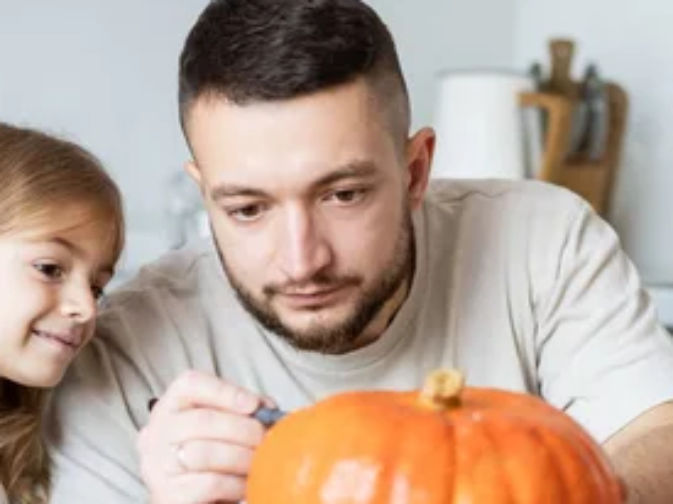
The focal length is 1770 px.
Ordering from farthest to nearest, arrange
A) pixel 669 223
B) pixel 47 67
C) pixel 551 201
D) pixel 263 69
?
pixel 669 223 > pixel 47 67 > pixel 551 201 > pixel 263 69

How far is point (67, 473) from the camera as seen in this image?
165cm

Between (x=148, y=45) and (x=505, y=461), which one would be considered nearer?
(x=505, y=461)

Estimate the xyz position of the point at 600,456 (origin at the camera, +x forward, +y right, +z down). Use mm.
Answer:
(1173, 177, 137)

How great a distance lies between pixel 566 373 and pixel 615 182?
200cm

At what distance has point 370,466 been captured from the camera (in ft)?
3.58

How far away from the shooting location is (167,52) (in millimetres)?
3317

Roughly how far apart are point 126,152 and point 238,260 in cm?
166

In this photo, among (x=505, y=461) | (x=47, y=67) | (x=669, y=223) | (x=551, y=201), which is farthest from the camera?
(x=669, y=223)

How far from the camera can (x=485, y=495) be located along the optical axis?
1.08 m

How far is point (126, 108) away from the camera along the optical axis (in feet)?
10.7

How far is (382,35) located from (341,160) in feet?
0.54

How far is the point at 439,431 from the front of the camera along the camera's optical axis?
1107 millimetres

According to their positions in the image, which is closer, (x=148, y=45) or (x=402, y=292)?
(x=402, y=292)

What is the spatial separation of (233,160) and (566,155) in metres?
2.16

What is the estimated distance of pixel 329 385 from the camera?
1795 millimetres

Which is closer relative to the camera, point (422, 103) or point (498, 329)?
point (498, 329)

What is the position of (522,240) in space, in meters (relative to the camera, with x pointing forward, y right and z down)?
(1.87, 0.20, -0.01)

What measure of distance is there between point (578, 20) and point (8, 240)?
7.80ft

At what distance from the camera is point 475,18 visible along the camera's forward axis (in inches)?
154

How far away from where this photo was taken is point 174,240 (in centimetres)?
320

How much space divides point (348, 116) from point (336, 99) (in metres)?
0.02

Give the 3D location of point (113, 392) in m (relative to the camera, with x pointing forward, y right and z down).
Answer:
(1.73, -0.22, 0.14)
